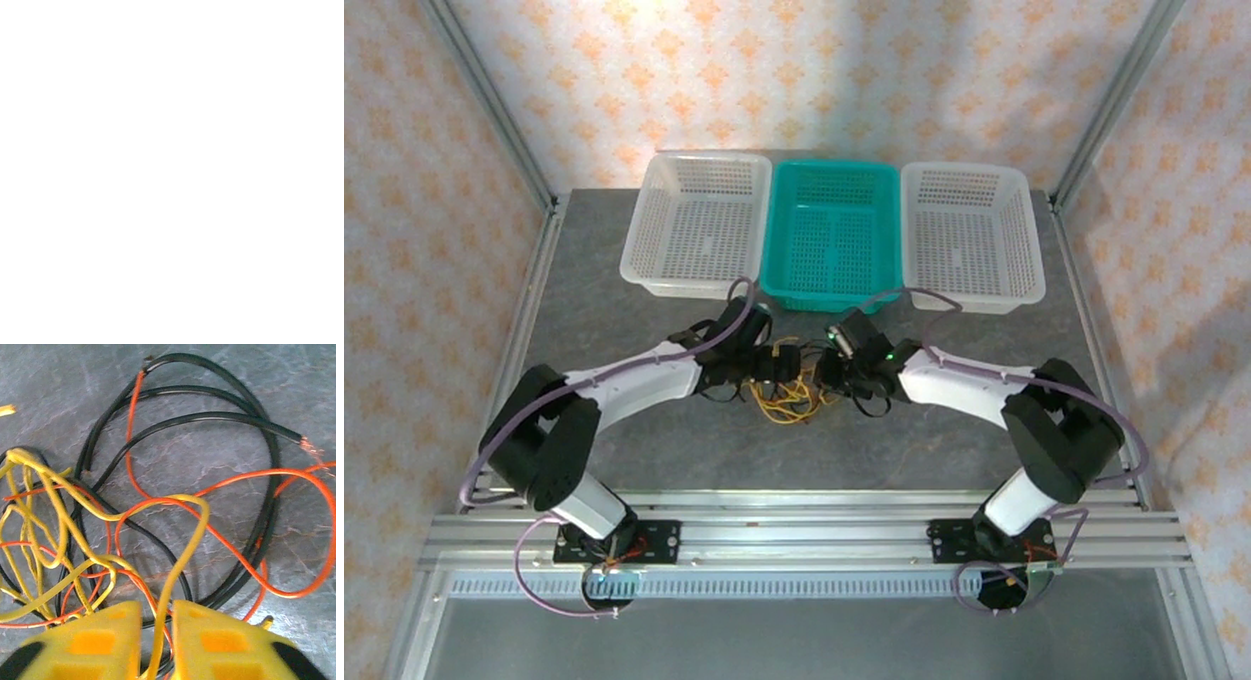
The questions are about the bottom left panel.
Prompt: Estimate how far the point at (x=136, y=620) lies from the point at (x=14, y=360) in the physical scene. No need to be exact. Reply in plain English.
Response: I'd say 18 cm.

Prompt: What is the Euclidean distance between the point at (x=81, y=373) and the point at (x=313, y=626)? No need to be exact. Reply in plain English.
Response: 17 cm

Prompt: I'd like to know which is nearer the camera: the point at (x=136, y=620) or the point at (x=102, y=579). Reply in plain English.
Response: The point at (x=136, y=620) is closest.

